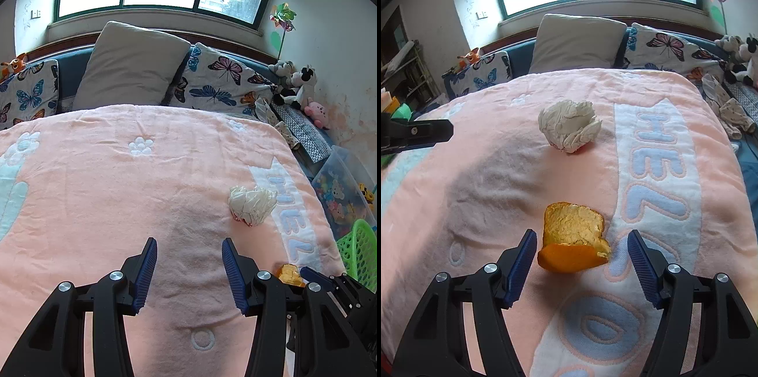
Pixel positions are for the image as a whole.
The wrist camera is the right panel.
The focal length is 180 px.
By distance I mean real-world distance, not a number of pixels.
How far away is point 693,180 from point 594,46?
933mm

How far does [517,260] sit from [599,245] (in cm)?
5.1

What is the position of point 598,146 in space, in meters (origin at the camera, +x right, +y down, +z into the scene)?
(0.030, -0.044, 0.182)

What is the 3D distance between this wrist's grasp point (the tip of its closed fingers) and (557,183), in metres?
0.057

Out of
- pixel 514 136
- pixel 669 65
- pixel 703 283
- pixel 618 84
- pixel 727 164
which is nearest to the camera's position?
pixel 703 283

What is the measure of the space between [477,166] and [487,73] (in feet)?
3.713

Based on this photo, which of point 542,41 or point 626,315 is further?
point 542,41

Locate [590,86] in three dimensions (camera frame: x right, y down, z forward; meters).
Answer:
(0.033, -0.172, 0.268)

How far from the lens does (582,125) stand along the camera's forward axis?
0.510 ft

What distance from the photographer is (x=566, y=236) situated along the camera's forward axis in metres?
0.107

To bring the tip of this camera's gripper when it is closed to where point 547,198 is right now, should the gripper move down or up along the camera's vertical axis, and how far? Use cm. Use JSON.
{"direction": "up", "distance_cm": 2.7}

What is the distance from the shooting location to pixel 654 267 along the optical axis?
74 millimetres

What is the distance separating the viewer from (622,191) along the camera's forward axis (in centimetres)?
14.6

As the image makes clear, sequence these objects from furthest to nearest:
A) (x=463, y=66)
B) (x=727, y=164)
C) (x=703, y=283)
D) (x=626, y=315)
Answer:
(x=463, y=66) → (x=727, y=164) → (x=626, y=315) → (x=703, y=283)

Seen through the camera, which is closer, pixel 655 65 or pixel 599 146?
pixel 599 146

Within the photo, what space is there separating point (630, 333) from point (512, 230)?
0.122 m

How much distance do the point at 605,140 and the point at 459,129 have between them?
284 mm

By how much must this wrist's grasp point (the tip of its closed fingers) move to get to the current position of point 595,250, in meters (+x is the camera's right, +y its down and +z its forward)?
(0.005, 0.002, -0.027)

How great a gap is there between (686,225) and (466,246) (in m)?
0.193

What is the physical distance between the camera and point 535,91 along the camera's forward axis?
0.995 feet

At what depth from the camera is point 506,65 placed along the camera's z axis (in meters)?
0.921

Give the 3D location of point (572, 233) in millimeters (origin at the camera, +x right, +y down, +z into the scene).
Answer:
(2, 28, 109)

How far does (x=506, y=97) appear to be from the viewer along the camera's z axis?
31.9 centimetres

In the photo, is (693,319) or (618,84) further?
(618,84)

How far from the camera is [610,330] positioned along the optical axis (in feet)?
0.289

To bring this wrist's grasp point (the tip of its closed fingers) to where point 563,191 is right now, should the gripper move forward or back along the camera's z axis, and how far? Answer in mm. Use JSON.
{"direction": "forward", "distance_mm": 28}

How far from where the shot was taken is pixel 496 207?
0.531 feet
